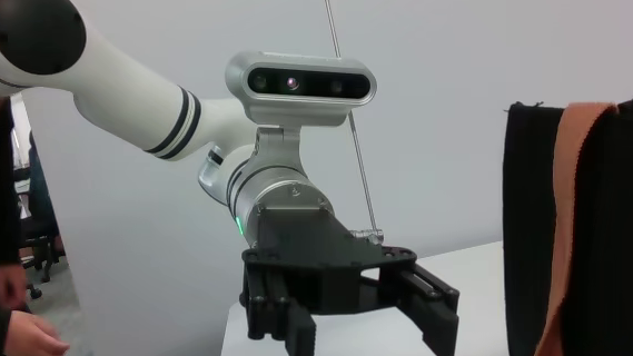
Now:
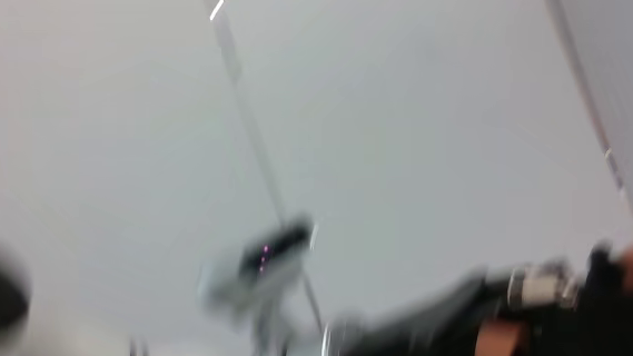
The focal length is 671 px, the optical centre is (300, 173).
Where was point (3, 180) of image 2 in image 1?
out of view
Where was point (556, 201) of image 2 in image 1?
[611, 49]
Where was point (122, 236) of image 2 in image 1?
[167, 27]
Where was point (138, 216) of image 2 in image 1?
[184, 9]
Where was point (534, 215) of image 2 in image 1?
[586, 60]
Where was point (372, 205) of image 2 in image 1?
[421, 29]
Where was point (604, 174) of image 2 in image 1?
out of view
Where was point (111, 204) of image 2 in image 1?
out of view
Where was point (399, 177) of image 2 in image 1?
[455, 3]
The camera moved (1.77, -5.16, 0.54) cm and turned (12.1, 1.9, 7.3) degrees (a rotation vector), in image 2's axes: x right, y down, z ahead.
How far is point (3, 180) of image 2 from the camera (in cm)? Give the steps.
In image 1: out of view, so can't triangulate
Estimated depth ≈ 76.0 cm
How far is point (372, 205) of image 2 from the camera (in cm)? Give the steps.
In image 1: (421, 29)
Lens distortion: small
With the camera's turn undone = (421, 29) rotated by (-12.1, -1.9, -7.3) degrees = (386, 161)
Shift in y = 161 − 205 = -44 px
Pixels from centre = 161 − 173 = -12 px
Depth = (focal length × move down − pixels from centre × move ahead) ÷ shift = (671 × (-5.16) − (-12) × 0.54) ÷ (-44) = (-3462.36 − (-6.48)) ÷ (-44) = -3455.88 ÷ (-44) = 78.5 cm
